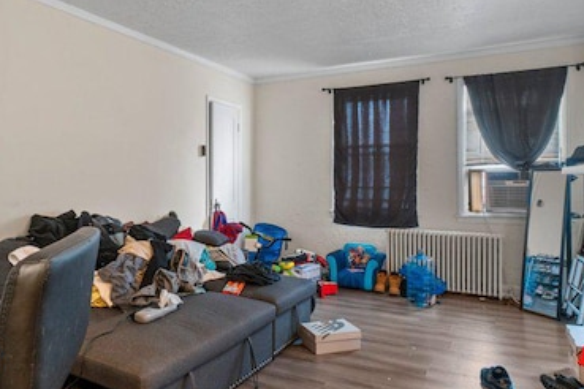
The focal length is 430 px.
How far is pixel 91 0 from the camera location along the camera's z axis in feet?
9.80

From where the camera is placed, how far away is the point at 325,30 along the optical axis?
153 inches

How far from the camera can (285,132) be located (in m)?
5.59

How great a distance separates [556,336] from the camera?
3.67m

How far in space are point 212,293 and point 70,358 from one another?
77.8 inches

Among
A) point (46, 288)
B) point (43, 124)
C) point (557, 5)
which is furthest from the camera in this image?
point (557, 5)

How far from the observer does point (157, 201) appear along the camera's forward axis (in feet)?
13.4

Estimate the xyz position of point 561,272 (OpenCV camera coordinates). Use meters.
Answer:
(2.35, 0.69, 4.17)

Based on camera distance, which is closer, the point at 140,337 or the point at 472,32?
the point at 140,337

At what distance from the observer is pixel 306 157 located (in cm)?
550

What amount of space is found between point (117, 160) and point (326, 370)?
239 centimetres

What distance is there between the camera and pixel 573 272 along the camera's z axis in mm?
4075

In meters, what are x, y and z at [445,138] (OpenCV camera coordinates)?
(1.62, -0.62, 4.86)

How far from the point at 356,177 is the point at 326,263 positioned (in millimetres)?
1071

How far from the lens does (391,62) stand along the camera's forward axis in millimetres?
5008

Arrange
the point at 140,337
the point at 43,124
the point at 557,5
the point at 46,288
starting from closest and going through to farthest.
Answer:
the point at 46,288 → the point at 140,337 → the point at 43,124 → the point at 557,5

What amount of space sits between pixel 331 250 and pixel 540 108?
2636mm

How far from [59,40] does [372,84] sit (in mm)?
3424

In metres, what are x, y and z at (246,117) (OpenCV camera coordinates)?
(-0.64, -1.02, 5.58)

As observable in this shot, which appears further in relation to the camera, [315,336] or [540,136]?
[540,136]

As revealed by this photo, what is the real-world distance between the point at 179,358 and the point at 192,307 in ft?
2.09

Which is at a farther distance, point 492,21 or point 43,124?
point 492,21

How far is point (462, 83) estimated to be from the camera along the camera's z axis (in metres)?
4.78
